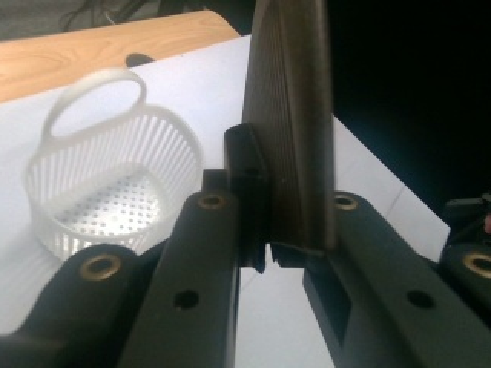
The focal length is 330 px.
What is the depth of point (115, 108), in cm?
38.7
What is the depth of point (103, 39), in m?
0.47
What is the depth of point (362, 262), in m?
0.06
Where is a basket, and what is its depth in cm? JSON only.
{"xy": [112, 175], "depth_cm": 33.5}
